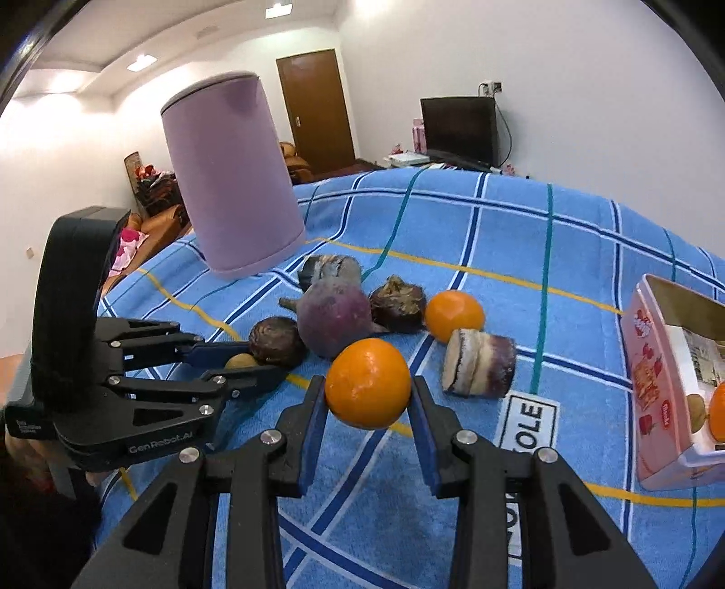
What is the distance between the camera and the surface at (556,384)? 14.0 centimetres
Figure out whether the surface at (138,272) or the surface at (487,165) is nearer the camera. The surface at (138,272)
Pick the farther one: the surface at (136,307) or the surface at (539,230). The surface at (136,307)
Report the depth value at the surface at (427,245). 26.3 centimetres
